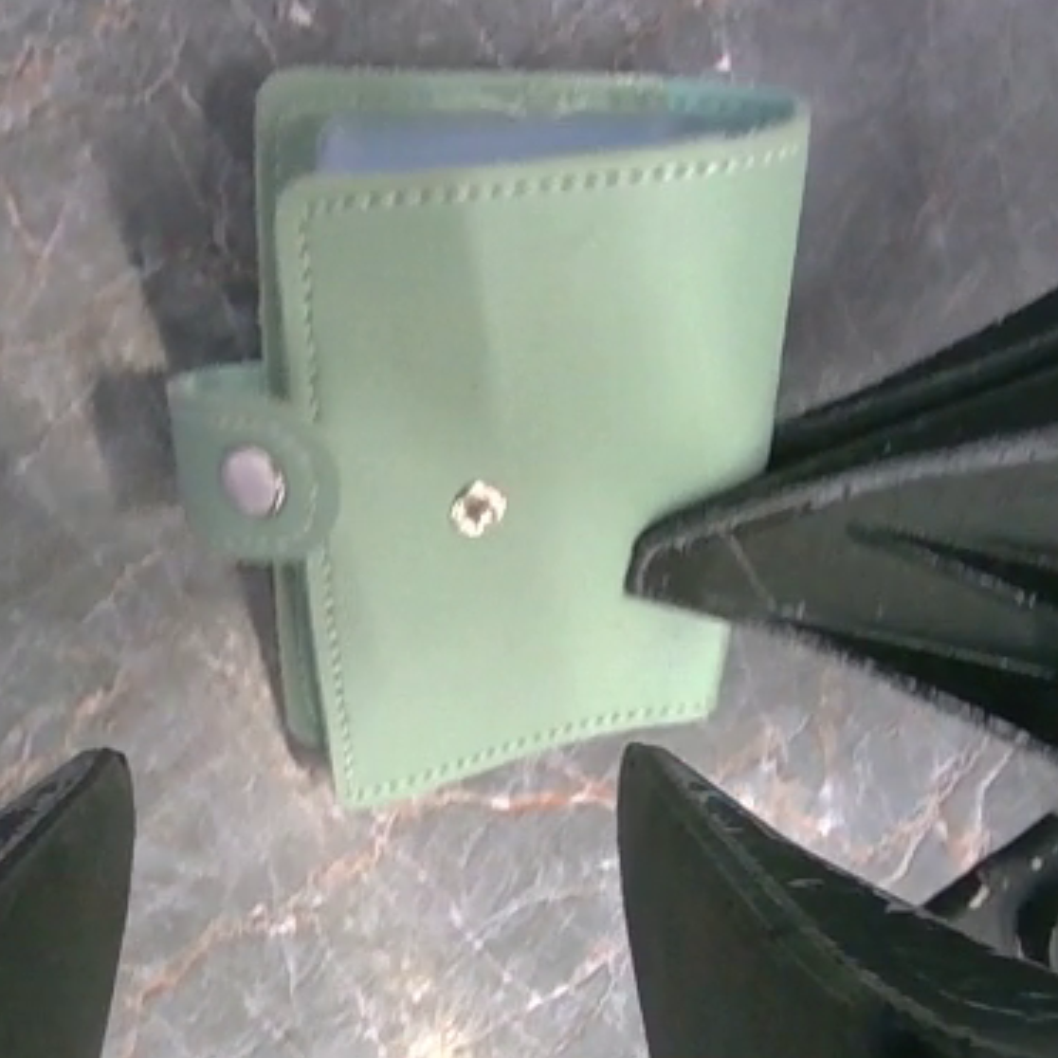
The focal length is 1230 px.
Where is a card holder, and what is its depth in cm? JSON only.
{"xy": [504, 393], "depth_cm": 16.9}
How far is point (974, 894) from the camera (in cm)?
29.8
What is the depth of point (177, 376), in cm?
18.6
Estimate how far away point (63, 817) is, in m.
0.12
